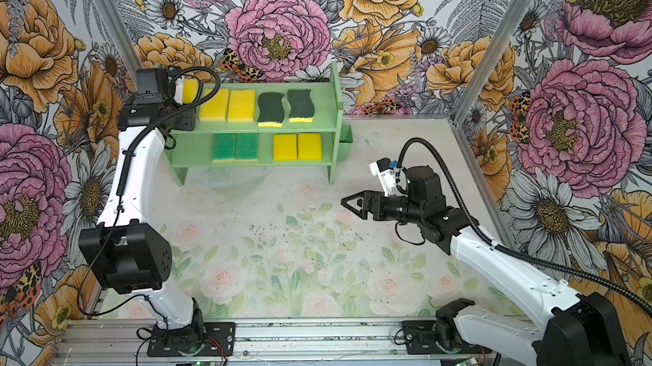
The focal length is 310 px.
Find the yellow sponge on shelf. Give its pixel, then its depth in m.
(309, 145), 0.962 m
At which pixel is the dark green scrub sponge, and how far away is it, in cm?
(302, 111), 84.6 cm
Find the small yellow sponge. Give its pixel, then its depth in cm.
(284, 145), 96.0 cm
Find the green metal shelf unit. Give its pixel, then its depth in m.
(243, 125), 0.834 m
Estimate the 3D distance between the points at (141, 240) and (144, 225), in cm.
2.3
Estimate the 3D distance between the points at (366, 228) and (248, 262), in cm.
36.0
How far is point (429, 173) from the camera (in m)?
0.64
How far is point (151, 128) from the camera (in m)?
0.53
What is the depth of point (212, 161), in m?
0.93
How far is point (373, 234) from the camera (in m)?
0.93
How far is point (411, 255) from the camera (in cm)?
88.8
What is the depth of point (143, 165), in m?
0.51
